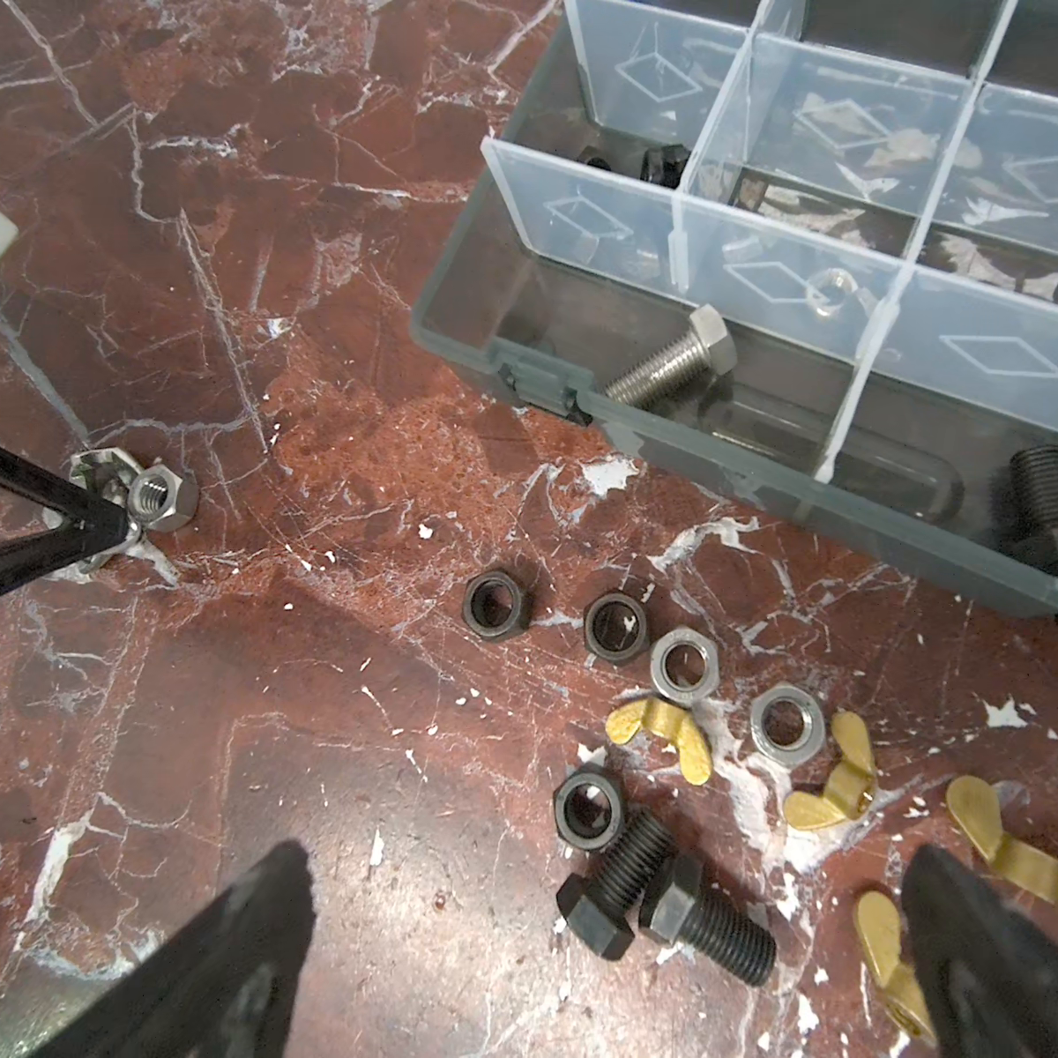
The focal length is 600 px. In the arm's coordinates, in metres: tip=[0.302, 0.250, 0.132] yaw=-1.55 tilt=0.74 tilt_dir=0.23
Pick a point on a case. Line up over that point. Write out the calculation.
Case: at (875, 513)
Going straight down, the gripper lands at: (656, 776)
Gap right in the image ≈ 0.070 m
Gap up in the image ≈ 0.072 m
Image right, in the arm's axes = (cos(yaw), sin(yaw)) = (cos(-1.55), sin(-1.55)) = (0.021, -1.000)
Image up, in the arm's axes = (-sin(yaw), cos(yaw)) = (1.000, 0.021)
Move = gap right × image right + gap up × image up = 0.070 × (0.021, -1.000) + 0.072 × (1.000, 0.021) = (0.073, -0.068) m
New position = tip + move = (0.302, 0.250) + (0.073, -0.068) = (0.375, 0.182) m
Distance to move = √(0.073² + (-0.068)²) = 0.100 m
Lined up before the move (within 0.02 m)? 0.100 ≥ 0.02, so no
